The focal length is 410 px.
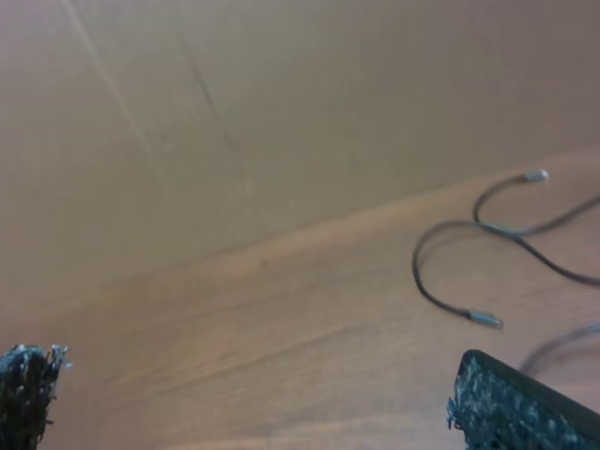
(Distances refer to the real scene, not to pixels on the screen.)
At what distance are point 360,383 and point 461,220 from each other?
0.924 feet

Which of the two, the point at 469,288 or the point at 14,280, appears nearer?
the point at 469,288

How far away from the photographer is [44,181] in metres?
0.686

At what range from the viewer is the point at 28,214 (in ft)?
2.367

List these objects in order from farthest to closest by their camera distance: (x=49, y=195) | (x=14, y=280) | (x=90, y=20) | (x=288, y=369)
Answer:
(x=14, y=280), (x=49, y=195), (x=90, y=20), (x=288, y=369)

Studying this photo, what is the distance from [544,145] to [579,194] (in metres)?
0.125

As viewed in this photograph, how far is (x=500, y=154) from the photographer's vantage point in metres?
0.647

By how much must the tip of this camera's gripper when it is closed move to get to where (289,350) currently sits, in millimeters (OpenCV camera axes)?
(-4, 116, 393)

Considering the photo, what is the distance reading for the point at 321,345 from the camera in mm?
477

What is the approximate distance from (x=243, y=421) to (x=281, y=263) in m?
0.270

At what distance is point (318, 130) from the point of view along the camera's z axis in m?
0.634

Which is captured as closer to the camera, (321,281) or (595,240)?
(595,240)

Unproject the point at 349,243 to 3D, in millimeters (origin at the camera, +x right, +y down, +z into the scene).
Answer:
(73, 28, 630)

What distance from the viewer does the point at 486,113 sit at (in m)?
0.615

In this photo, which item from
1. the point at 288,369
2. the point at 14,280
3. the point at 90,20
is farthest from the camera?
the point at 14,280

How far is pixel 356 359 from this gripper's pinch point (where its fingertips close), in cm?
37.4

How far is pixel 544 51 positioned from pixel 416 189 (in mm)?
246

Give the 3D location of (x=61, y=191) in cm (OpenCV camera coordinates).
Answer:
(-43.3, -6.0, 69.6)

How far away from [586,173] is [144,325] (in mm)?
675

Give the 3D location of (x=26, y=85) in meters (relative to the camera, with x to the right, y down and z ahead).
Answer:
(-0.436, -0.223, 0.603)

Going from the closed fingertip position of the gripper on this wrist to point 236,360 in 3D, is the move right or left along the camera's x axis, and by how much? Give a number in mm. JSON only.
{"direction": "left", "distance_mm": 70}

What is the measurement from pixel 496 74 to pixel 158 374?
621mm

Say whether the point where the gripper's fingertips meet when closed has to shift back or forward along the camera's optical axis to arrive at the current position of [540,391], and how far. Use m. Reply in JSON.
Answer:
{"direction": "back", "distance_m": 0.018}

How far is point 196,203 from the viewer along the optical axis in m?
0.702

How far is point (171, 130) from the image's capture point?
63.7cm

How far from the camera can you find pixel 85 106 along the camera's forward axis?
0.619 m
